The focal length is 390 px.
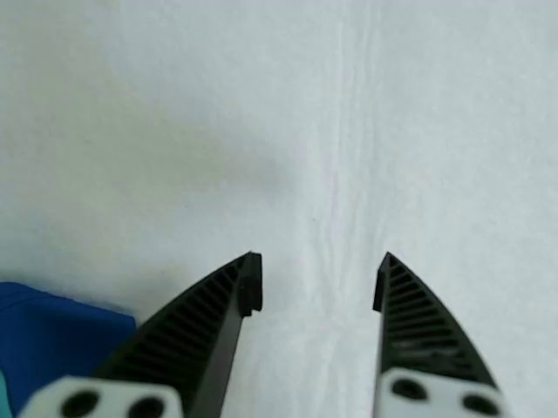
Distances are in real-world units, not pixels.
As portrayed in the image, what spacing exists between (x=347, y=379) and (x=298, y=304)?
44 mm

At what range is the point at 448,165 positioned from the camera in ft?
0.545

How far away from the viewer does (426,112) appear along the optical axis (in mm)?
163

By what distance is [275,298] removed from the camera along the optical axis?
0.185 meters

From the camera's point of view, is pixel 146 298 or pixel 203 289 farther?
pixel 146 298

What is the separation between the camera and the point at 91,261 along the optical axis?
19.2cm

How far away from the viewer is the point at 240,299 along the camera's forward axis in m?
0.117

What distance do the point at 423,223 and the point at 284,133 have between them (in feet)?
0.236

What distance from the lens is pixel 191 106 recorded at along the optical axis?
0.174m

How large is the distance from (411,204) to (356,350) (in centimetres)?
7.4

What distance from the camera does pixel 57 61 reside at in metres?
0.176

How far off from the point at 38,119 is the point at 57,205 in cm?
4.1

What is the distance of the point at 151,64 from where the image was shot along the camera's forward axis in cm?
17.2

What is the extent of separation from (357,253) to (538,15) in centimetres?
11.9

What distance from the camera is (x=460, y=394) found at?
0.241 feet

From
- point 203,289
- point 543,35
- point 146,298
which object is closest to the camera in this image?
point 203,289

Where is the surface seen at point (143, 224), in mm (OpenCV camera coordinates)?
(-64, 7, 186)

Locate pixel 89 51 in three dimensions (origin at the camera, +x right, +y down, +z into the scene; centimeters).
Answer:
(-8.4, -7.0, 17.4)

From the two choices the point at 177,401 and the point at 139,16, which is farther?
the point at 139,16

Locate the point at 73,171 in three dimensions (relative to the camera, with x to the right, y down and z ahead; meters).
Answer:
(-0.096, -0.018, 0.185)

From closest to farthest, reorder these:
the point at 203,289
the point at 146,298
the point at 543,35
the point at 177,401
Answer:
the point at 177,401, the point at 203,289, the point at 543,35, the point at 146,298

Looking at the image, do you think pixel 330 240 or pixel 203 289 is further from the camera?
pixel 330 240

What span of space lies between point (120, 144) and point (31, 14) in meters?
0.069
